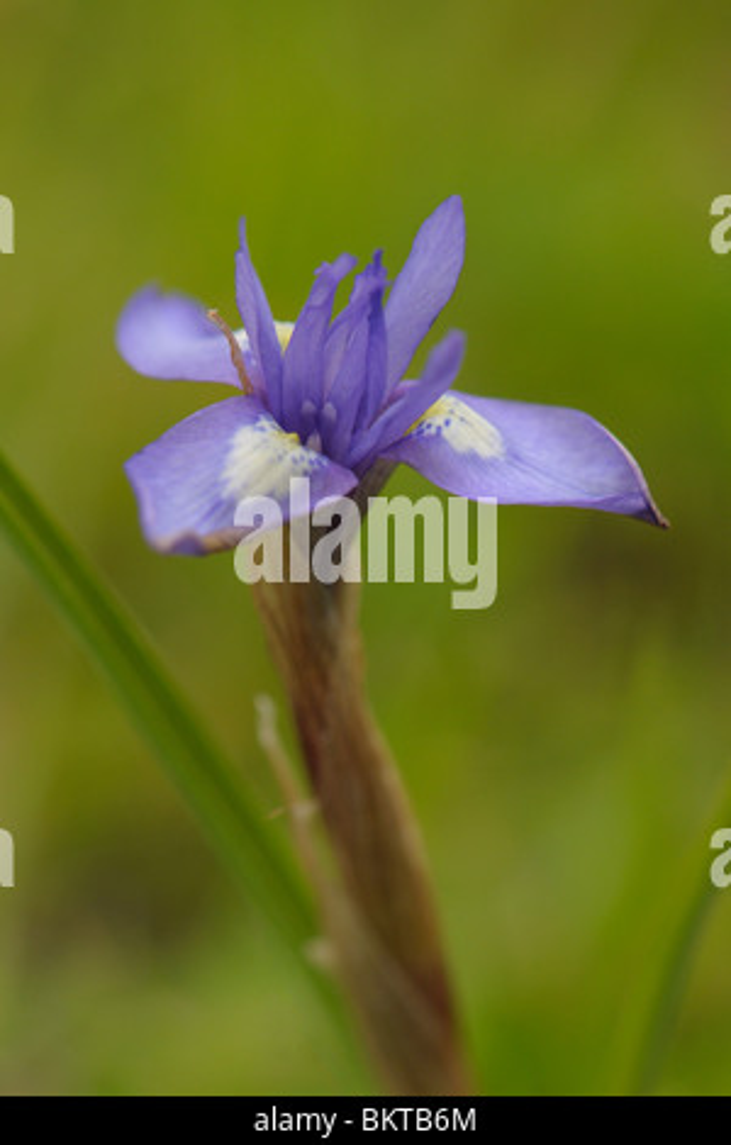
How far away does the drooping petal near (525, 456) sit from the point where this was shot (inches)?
6
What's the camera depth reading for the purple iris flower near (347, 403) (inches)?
5
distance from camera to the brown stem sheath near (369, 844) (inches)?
6
